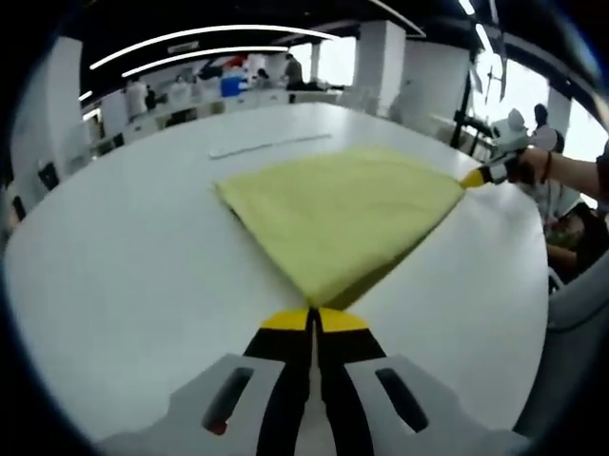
Quick sanity check: the surface at (188, 180) more than 4.4 inches out from the camera? Answer: Yes
Quick sanity check: the surface at (151, 305) more than 11 inches out from the camera? Answer: No
Quick sanity check: the surface at (373, 235) more than 4 inches out from the camera? Answer: Yes
Quick sanity check: the surface at (324, 156) more than 6.9 inches out from the camera? Answer: Yes
Quick sanity check: the surface at (183, 81) more than 400 inches out from the camera? Answer: No
Quick sanity check: the surface at (240, 344) more than 2 inches out from the camera? Answer: Yes
What's the distance from my viewpoint to the surface at (414, 206)? Answer: Approximately 9.4 inches
How far is the surface at (188, 180) located from the surface at (151, 305)? Answer: Approximately 8.5 inches
